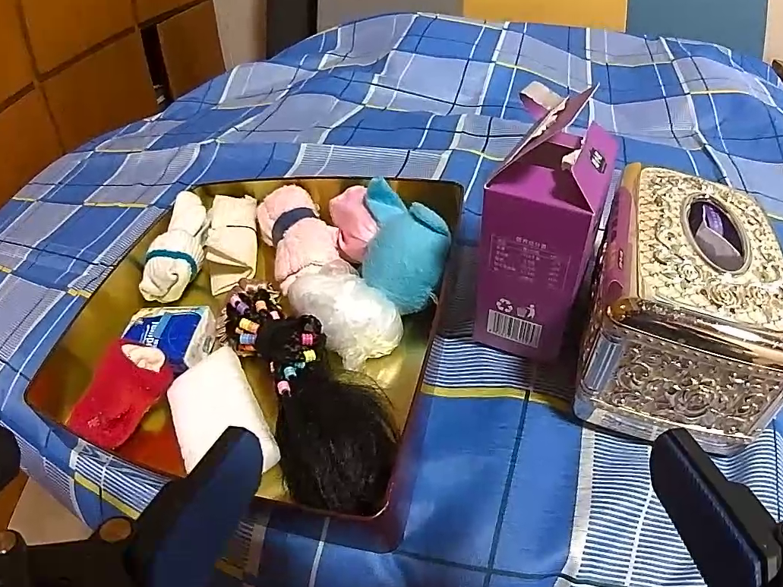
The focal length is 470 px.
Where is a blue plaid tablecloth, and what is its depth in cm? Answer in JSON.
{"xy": [611, 491], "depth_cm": 23.0}
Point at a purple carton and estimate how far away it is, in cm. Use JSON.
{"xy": [535, 248], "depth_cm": 24.8}
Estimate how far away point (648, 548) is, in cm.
20.9
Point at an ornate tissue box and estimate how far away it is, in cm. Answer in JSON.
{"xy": [695, 309], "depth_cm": 19.8}
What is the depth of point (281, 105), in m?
0.667
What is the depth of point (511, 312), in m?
0.284
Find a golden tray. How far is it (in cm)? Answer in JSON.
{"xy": [80, 339], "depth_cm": 27.6}
